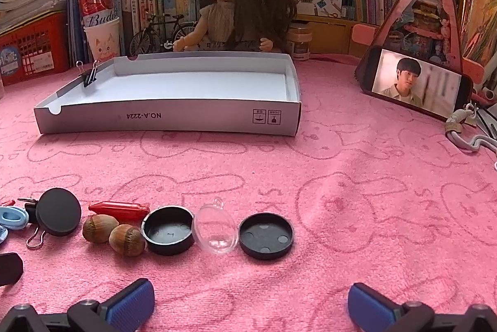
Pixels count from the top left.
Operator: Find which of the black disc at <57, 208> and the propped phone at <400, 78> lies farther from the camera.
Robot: the propped phone
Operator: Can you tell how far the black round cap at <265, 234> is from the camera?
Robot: about 189 mm
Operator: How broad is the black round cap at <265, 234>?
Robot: about 33 mm
